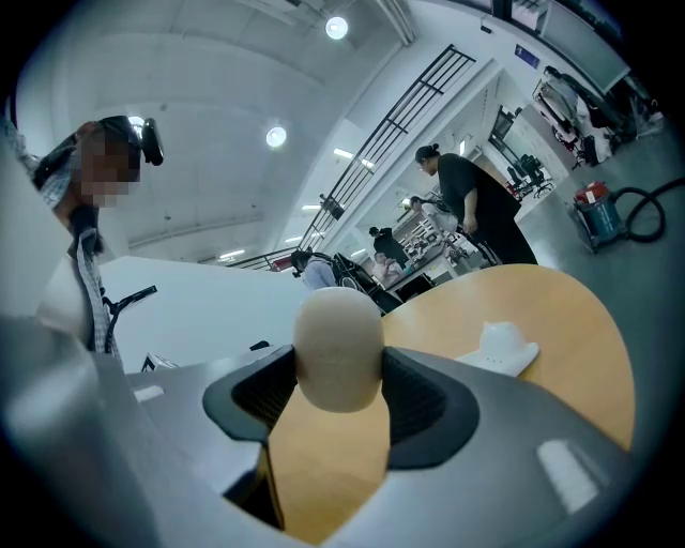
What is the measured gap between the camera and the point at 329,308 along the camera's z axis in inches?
3.42

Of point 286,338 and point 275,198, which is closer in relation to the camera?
point 286,338

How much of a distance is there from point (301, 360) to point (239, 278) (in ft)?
9.29

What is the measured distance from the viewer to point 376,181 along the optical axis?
125.09 inches

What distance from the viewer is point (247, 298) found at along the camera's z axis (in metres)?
2.31

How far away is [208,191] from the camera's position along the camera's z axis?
3.17 meters

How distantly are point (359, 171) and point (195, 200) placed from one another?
14.036 feet

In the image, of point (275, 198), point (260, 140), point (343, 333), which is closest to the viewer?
point (343, 333)

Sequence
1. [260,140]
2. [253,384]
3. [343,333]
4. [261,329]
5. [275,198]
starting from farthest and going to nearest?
1. [275,198]
2. [260,140]
3. [261,329]
4. [343,333]
5. [253,384]

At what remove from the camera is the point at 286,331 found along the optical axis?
2420 millimetres

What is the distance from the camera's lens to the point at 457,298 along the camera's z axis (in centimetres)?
41.0

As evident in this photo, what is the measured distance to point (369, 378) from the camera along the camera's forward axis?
0.272ft

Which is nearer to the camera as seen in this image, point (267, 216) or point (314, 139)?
point (314, 139)

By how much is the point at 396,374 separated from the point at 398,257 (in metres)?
2.14

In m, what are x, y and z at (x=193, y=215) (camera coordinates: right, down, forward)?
(-4.038, -1.433, 3.403)

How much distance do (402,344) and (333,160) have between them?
4.66 meters

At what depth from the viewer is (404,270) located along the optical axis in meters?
1.91

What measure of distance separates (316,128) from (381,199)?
7.566 feet

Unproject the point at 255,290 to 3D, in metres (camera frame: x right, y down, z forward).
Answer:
(-1.411, 0.372, 2.475)

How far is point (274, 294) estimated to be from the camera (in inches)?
105.20

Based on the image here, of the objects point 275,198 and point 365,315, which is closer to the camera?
point 365,315

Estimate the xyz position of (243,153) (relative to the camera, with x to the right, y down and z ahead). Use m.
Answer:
(-2.226, -2.618, 2.916)

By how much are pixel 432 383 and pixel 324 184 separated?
16.662 feet
